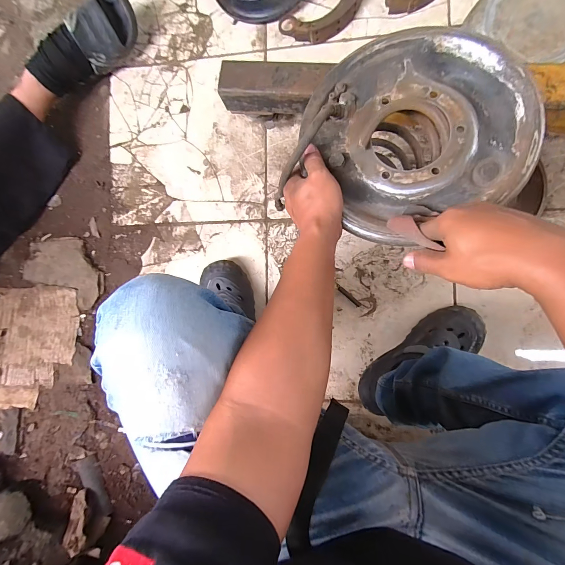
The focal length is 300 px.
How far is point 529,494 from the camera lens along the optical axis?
0.953 feet

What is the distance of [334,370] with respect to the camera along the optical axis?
2.189 feet

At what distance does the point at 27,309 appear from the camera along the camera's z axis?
0.77 metres

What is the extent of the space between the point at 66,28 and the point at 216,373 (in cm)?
82.7

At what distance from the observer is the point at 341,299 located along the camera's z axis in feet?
2.19

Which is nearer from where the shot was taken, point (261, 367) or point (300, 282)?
point (261, 367)

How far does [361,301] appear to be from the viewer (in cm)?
65.9

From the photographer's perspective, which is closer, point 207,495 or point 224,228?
point 207,495

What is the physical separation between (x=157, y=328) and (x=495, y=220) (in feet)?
0.87

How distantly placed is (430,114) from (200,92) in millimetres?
576

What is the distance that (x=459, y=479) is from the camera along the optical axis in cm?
31.9

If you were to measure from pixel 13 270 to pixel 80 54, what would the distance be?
1.760 ft

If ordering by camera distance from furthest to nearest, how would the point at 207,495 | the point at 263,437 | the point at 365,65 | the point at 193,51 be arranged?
the point at 193,51, the point at 365,65, the point at 263,437, the point at 207,495

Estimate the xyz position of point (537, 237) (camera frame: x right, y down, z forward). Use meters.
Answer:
(0.172, -0.031, 0.205)

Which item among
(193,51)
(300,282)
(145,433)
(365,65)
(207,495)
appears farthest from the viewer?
(193,51)

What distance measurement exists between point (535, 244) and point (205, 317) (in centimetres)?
24.9

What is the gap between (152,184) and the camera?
0.74 meters

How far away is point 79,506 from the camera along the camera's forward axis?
2.267 ft

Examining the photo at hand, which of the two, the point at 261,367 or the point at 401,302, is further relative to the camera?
the point at 401,302

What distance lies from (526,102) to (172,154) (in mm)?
675

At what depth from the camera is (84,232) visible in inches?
30.15

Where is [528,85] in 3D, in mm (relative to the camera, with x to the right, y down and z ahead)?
(274, -219, 337)

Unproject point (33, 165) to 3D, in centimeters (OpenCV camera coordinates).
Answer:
(-59.6, -28.1, 72.7)
